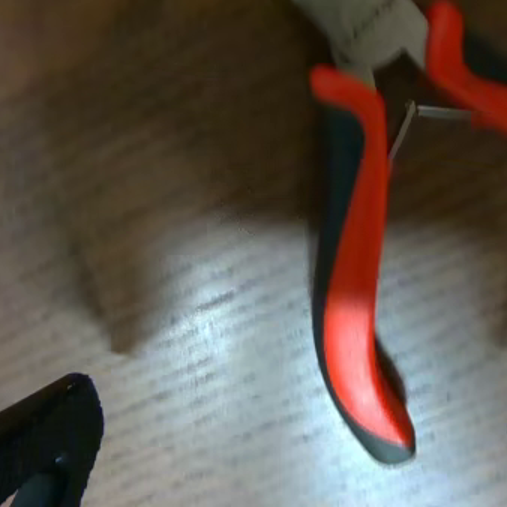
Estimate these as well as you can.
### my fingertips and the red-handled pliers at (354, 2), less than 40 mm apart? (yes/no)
no

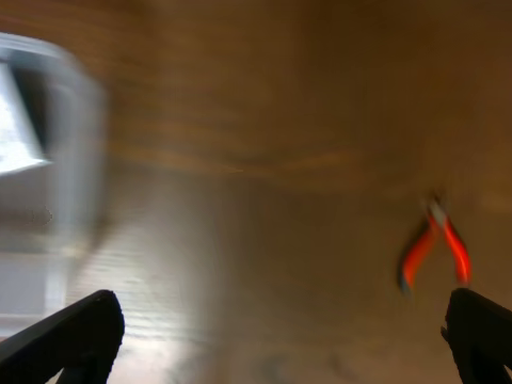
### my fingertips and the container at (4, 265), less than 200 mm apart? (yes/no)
no

